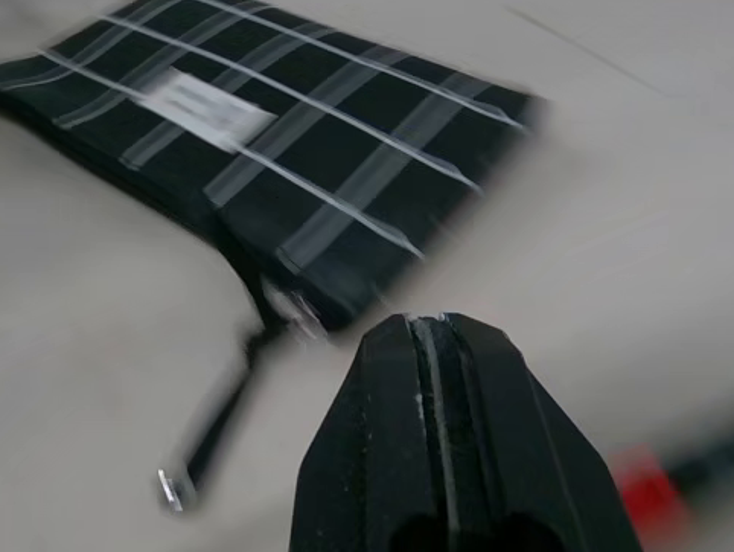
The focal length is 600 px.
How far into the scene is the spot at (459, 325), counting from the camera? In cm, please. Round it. 8 centimeters.
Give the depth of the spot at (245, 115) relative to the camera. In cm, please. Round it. 24 centimeters.
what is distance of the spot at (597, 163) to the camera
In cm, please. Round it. 25 centimeters.
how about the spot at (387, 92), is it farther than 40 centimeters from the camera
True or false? False.
